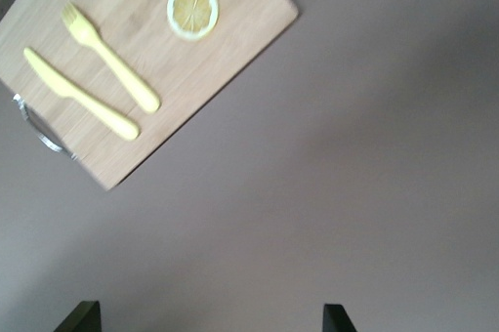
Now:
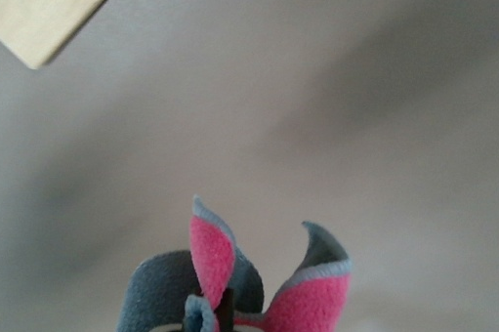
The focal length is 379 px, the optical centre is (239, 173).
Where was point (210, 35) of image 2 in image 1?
[239, 167]
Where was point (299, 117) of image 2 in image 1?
[310, 229]
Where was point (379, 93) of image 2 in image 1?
[376, 212]
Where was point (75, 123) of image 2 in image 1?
[135, 227]
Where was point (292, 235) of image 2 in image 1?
[309, 327]
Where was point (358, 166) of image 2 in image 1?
[363, 270]
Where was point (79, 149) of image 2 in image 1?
[136, 247]
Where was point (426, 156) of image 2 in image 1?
[423, 265]
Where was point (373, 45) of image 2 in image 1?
[368, 176]
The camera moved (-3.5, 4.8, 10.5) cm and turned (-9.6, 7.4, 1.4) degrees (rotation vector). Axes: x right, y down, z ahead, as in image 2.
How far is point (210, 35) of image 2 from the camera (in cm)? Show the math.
In image 1: (239, 167)
Lens distortion: small
With the camera's turn undone = (239, 167) rotated by (9.6, -7.4, -1.4) degrees = (188, 103)
Shift in y = 103 - 35 = 68 px
Pixels from centre = 103 - 173 = -70 px
Depth = (focal length * move down - pixels from centre * move ahead) / shift = (379 * 4.8 - (-70) * 10.5) / 68 = (1819.2 - (-735)) / 68 = 2554.2 / 68 = 37.6 cm
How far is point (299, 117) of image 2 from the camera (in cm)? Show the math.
In image 1: (310, 229)
Lens distortion: small
With the camera's turn undone = (310, 229) rotated by (9.6, -7.4, -1.4) degrees = (260, 164)
Shift in y = 164 - 117 = 47 px
Pixels from centre = 164 - 173 = -9 px
Depth = (focal length * move down - pixels from centre * move ahead) / shift = (379 * 4.8 - (-9) * 10.5) / 47 = (1819.2 - (-94.5)) / 47 = 1913.7 / 47 = 40.7 cm
